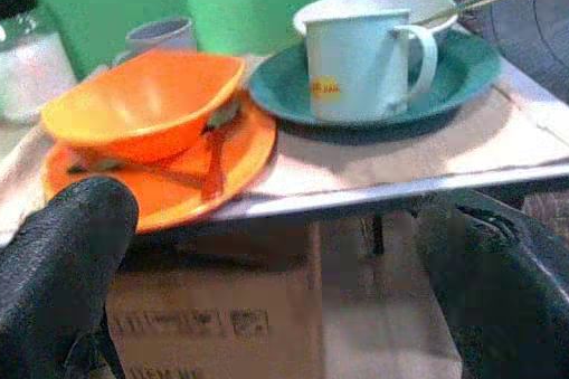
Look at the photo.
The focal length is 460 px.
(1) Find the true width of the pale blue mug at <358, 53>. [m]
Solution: 0.090 m
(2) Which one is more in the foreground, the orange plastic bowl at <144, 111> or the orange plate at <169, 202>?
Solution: the orange plate
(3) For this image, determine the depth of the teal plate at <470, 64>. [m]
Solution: 0.401 m
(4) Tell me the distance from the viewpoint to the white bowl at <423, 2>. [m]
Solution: 0.456 m
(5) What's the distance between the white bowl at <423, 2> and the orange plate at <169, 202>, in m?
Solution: 0.327 m
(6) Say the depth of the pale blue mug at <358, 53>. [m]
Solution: 0.318 m
